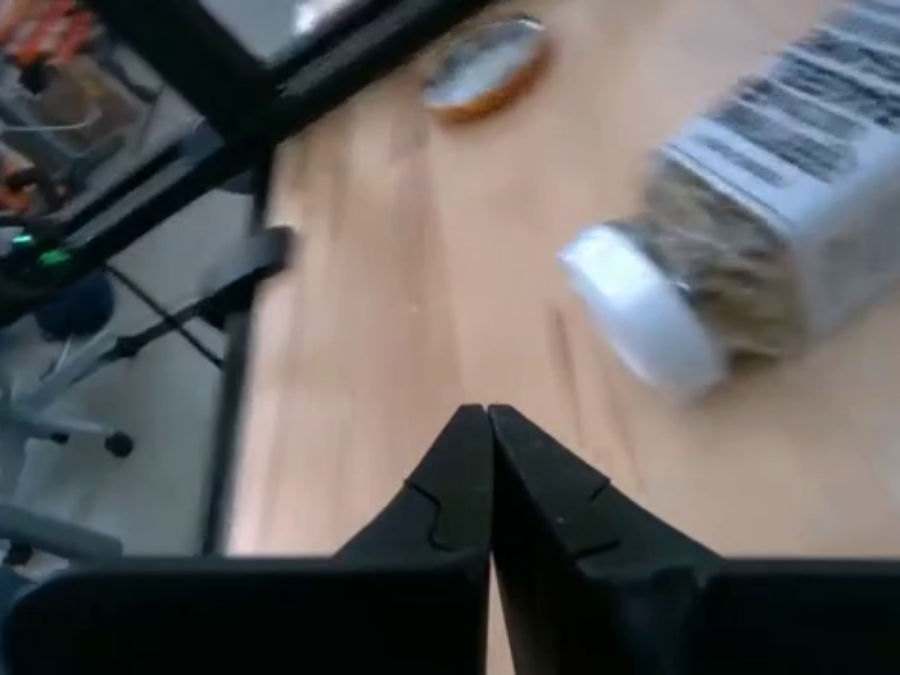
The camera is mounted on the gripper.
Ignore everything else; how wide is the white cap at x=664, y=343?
0.018 m
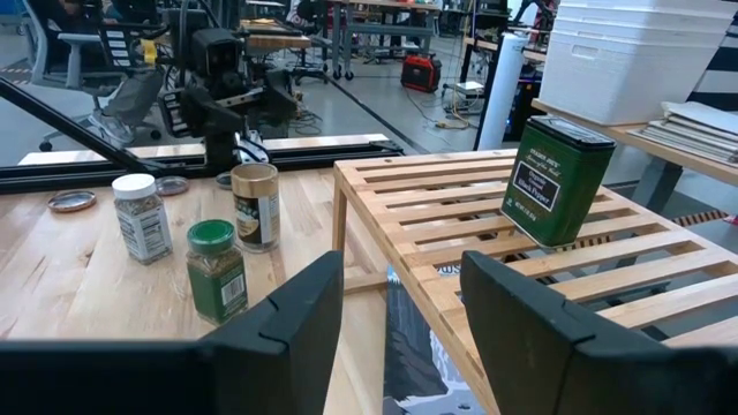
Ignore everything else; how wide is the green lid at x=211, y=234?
0.042 m
